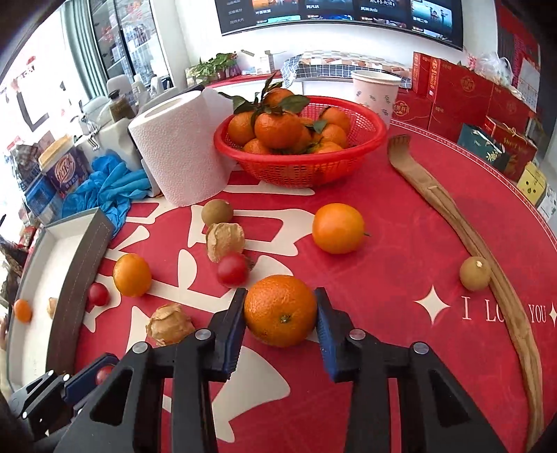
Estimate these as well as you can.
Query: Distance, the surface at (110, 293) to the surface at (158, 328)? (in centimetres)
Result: Around 9.8 centimetres, point to point.
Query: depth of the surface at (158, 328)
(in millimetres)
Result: 105 millimetres, roughly.
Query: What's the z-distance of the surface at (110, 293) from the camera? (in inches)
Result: That's 5.9 inches.
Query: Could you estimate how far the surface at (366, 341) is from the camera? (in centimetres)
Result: Roughly 7.1 centimetres.
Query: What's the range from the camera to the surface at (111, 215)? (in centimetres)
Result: It's roughly 21.0 centimetres from the lens.
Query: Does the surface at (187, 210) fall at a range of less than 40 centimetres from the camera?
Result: yes
